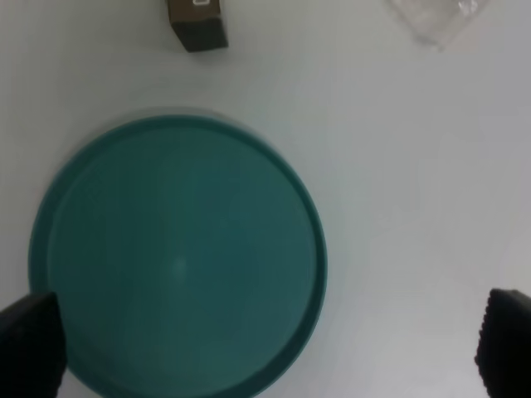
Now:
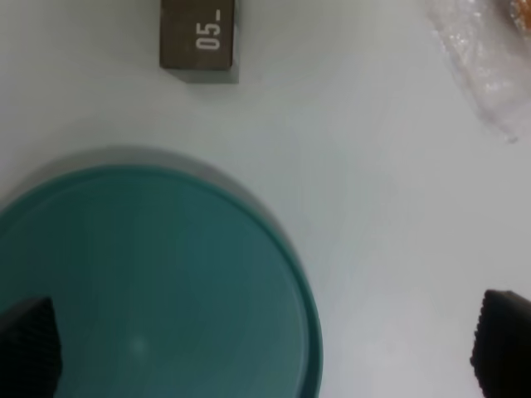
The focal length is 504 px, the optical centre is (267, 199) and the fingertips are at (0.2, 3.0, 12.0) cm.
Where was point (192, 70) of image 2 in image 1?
[193, 21]
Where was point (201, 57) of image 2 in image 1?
[197, 11]
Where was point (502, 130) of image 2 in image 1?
[431, 43]
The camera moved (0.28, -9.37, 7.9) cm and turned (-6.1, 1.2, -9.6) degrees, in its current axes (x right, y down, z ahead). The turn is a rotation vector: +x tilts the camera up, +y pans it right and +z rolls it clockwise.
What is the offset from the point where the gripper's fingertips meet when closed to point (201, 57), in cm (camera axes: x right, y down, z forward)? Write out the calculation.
Same point in image 1: (197, 11)
Lens distortion: small
With the camera's turn undone = (197, 11) rotated by (6.1, -1.2, 9.6) degrees = (221, -64)
Disparity in y = -64 - 57 = -121 px
Pixels from centre = -64 - 199 = -263 px
Depth = (focal length * move down - pixels from centre * move ahead) / disparity = (504 * (-9.37) - (-263) * 7.9) / (-121) = (-4722.48 - (-2077.7)) / (-121) = -2644.78 / (-121) = 21.9 cm
Right of the camera = (x - centre x) * depth / focal length = (201 - 267) * 21.9 / 504 = -2.9 cm
Down from the camera = (y - centre y) * depth / focal length = (57 - 199) * 21.9 / 504 = -6.2 cm
From the fingertips = (right, down, depth) - fingertips = (-2.9, -6.2, 21.9) - (0.2, 3.0, 12.0) = (-3.1, -9.2, 9.9) cm
Between the fingers? no
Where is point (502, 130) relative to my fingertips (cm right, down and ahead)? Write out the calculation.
Same point in image 1: (431, 43)
Lens distortion: small
With the camera's turn undone = (431, 43) rotated by (6.1, -1.2, 9.6) degrees = (454, 14)
Disparity in y = 14 - 130 = -116 px
Pixels from centre = 14 - 199 = -185 px
Depth = (focal length * move down - pixels from centre * move ahead) / disparity = (504 * (-9.37) - (-185) * 7.9) / (-116) = (-4722.48 - (-1461.5)) / (-116) = -3260.98 / (-116) = 28.1 cm
Right of the camera ~ 12.9 cm
Down from the camera ~ -3.8 cm
From the fingertips = (right, down, depth) - fingertips = (12.9, -3.8, 28.1) - (0.2, 3.0, 12.0) = (12.7, -6.8, 16.1) cm
Between the fingers? no
